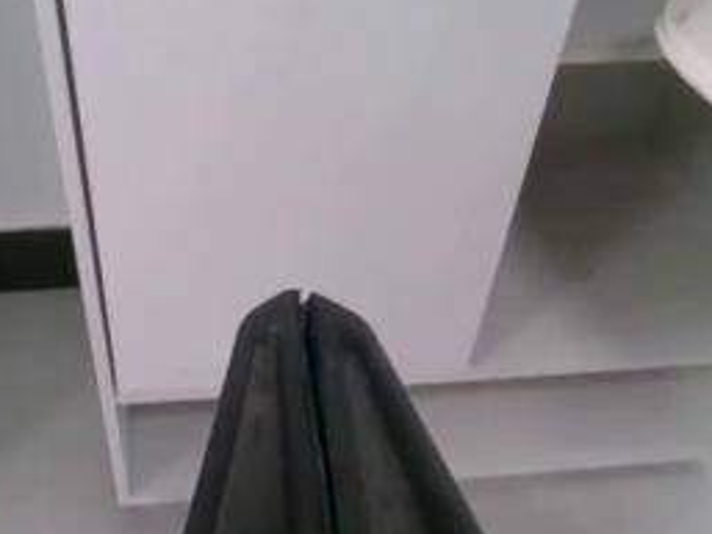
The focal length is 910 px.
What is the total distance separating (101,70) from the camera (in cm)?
38.8

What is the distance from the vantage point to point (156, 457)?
24.56 inches

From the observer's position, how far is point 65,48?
0.38 metres

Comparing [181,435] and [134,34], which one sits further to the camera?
[181,435]

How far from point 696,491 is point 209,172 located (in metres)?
0.46

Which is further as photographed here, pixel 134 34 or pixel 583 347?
pixel 583 347

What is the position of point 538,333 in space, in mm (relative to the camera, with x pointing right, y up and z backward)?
(116, -45, -611)

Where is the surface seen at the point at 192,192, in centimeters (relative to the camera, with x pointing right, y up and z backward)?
(-8.0, 3.6, -44.1)

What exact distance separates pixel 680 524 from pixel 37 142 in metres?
0.55

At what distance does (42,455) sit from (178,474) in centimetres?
10.7

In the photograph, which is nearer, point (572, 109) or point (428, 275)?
point (428, 275)

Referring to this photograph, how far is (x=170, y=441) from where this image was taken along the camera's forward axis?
0.63 meters

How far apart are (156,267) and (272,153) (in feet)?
0.29

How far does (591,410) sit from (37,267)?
462 millimetres

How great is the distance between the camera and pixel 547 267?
0.66 metres

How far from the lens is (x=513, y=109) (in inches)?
17.63

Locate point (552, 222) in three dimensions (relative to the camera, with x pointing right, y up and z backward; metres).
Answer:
(0.139, 0.030, -0.689)

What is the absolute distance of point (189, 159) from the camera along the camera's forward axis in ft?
1.40

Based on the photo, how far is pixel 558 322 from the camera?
0.62 metres

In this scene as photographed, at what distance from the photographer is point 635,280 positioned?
0.65 meters

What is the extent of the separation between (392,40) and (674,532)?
1.436 ft
